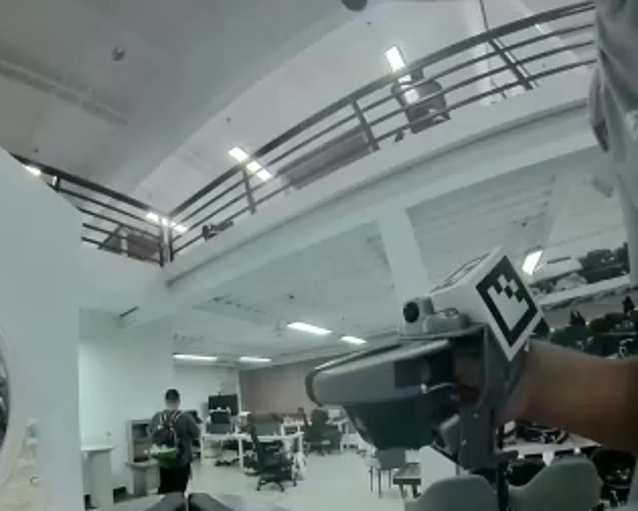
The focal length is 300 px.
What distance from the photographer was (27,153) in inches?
142.71

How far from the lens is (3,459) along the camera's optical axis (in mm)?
388

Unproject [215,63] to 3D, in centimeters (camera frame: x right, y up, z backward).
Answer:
(-108.3, 248.8, -369.8)

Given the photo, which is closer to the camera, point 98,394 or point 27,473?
point 27,473

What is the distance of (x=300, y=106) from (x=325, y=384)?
15.314ft

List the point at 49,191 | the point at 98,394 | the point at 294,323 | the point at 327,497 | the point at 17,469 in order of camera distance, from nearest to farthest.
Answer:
the point at 17,469
the point at 49,191
the point at 98,394
the point at 327,497
the point at 294,323

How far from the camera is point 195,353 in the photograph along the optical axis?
4268 mm

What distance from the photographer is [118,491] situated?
2349mm

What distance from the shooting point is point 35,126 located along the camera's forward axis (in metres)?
3.440

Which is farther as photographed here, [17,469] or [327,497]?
[327,497]

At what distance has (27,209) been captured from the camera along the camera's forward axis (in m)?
0.794

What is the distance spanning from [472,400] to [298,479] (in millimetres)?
5154

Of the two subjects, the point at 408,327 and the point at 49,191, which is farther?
the point at 49,191

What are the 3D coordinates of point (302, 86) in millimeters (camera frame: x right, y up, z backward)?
(-89, 2226, -4163)

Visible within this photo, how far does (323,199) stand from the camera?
8.561 feet

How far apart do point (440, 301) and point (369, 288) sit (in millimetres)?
3935

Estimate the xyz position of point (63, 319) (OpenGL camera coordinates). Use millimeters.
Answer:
(-841, -174, -776)

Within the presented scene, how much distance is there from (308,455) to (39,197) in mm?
6189

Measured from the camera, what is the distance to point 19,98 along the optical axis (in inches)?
118.79

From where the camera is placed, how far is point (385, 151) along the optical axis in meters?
2.475

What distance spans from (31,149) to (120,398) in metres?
4.368

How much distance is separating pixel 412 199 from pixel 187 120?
3350mm

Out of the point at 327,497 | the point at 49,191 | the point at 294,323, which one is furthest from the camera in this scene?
the point at 294,323
